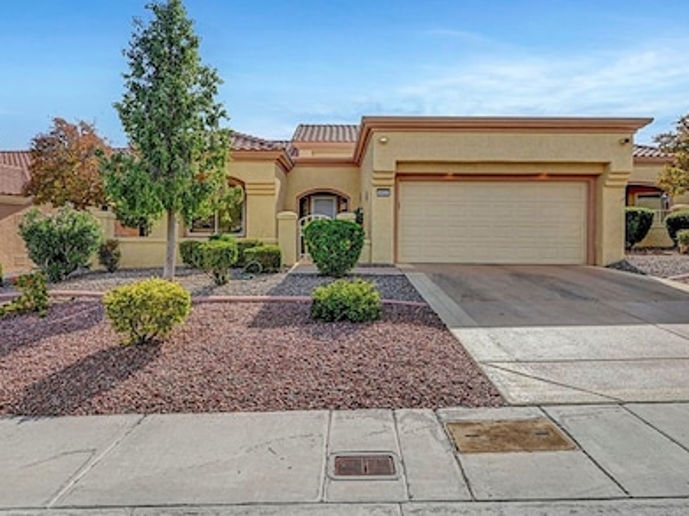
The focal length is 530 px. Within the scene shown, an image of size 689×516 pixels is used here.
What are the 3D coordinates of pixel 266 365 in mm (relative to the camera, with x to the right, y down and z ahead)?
(-921, 1260, 6331)

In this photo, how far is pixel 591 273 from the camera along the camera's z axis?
45.1 ft

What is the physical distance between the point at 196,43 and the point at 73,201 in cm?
1184

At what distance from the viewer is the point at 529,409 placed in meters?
5.24

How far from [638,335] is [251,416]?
18.9 feet

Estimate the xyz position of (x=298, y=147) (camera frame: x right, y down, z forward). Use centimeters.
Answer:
(-247, -596, 2818)

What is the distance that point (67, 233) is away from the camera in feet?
40.2

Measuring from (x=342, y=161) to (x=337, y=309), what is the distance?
13746 mm

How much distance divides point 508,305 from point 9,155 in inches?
1254

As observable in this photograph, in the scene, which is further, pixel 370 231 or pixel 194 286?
pixel 370 231

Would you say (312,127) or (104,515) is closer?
(104,515)

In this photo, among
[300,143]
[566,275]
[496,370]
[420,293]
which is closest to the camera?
[496,370]

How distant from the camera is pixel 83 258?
12.6 metres

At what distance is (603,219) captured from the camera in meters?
15.3

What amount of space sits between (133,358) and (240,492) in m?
3.31

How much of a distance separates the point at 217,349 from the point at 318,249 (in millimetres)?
5232

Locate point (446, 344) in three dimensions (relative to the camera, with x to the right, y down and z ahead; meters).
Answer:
(1.36, 1.14, 7.20)

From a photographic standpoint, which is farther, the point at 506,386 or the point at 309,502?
the point at 506,386

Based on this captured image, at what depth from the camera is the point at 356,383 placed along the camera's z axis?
19.2ft

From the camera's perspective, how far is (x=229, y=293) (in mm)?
10437

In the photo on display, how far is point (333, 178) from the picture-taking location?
21451 mm

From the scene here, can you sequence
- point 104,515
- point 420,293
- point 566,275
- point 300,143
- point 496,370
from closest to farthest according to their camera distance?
point 104,515 < point 496,370 < point 420,293 < point 566,275 < point 300,143

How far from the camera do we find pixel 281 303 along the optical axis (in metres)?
9.42
